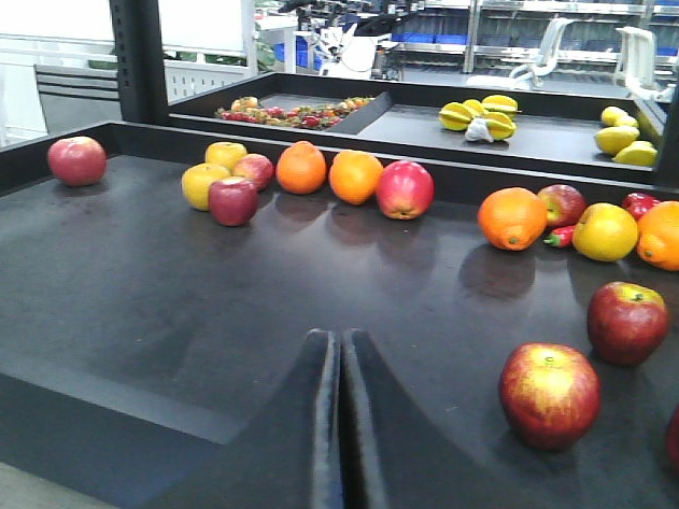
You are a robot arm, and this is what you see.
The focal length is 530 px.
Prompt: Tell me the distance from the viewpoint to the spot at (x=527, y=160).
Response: ~1.004 m

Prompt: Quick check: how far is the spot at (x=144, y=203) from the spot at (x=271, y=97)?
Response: ~0.983 m

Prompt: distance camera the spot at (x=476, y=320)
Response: ~0.625 m

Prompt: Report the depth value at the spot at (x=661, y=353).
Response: ~0.578 m

